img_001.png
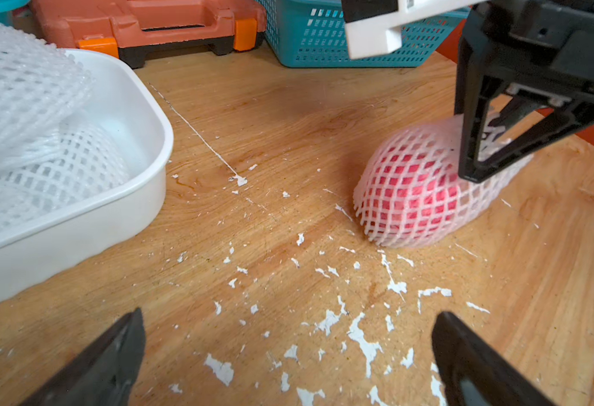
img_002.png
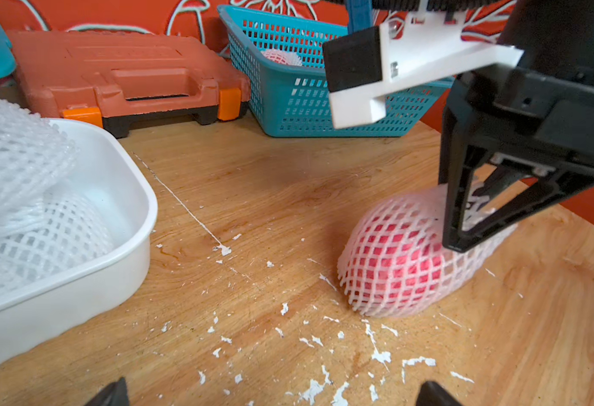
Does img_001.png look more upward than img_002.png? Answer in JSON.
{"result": "no"}
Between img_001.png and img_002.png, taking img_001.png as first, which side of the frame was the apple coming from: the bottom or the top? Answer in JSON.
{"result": "the top"}
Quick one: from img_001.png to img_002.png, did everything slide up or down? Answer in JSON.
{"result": "down"}
